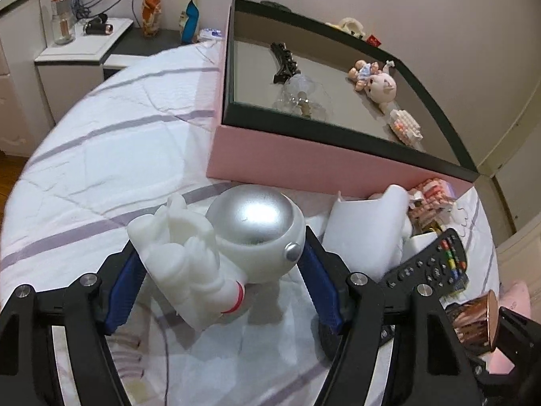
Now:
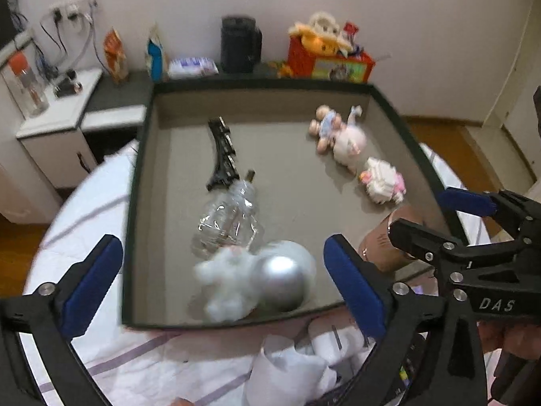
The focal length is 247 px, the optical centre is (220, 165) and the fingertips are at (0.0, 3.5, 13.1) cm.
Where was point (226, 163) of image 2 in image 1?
[290, 66]
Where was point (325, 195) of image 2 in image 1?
[364, 117]
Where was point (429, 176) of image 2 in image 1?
[446, 133]
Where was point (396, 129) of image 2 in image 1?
[418, 95]
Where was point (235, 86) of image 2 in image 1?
[299, 23]
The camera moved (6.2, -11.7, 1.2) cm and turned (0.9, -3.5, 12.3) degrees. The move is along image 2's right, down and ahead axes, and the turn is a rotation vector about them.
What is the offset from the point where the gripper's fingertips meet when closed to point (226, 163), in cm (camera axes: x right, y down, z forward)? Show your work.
In image 1: (290, 66)
Lens distortion: too large to triangulate
Estimated depth ≈ 23.3 cm
Right of the camera = (x − centre x) × depth / focal length = (226 − 220) × 23.3 / 247 = 0.6 cm
Down from the camera = (y − centre y) × depth / focal length = (163 − 165) × 23.3 / 247 = -0.2 cm
From the fingertips = (right, down, depth) − fingertips = (0.6, -0.2, 23.3) − (0.0, 3.5, 13.1) = (0.6, -3.7, 10.2) cm
If I closed now, would that point be between the fingertips? no
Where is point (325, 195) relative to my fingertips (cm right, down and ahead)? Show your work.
In image 1: (364, 117)
Lens distortion: too large to triangulate
Estimated depth ≈ 22.7 cm
Right of the camera ≈ 10.4 cm
Down from the camera ≈ 3.0 cm
From the fingertips = (right, down, depth) − fingertips = (10.4, 3.0, 22.7) − (0.0, 3.5, 13.1) = (10.4, -0.5, 9.6) cm
If I closed now, would that point be between the fingertips? no
